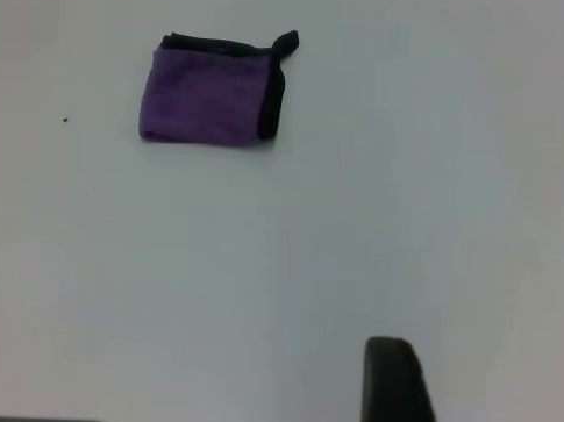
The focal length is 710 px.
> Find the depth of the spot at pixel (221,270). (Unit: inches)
20.0 in.
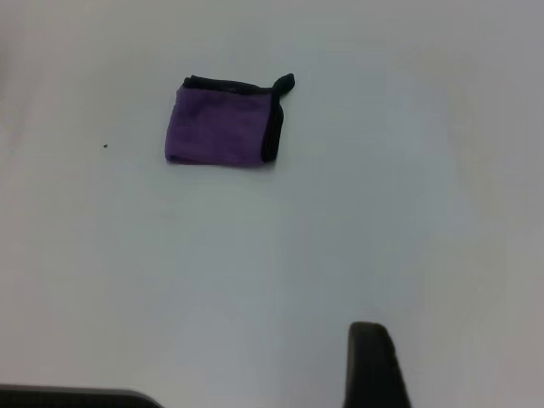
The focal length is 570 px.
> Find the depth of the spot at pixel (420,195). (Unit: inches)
21.2 in.
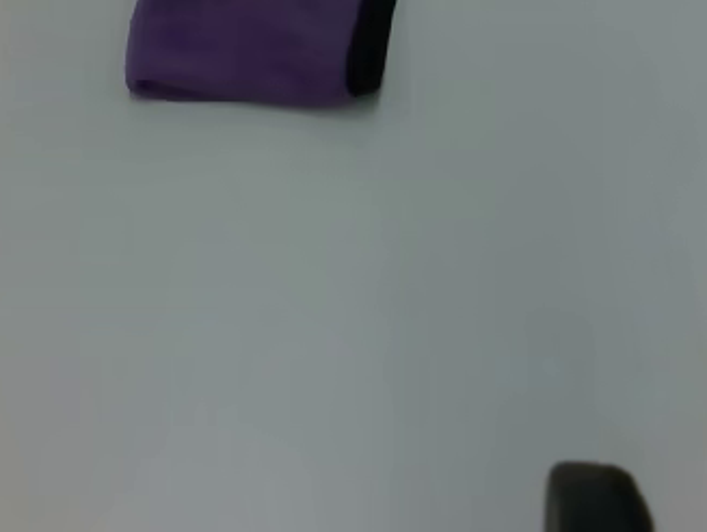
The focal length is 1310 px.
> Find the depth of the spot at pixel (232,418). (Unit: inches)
19.5 in.
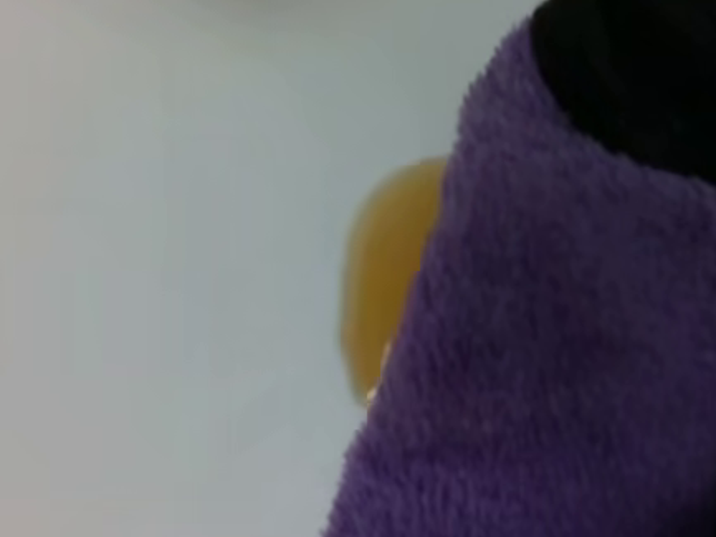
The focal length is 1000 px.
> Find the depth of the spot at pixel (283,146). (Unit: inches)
5.8 in.
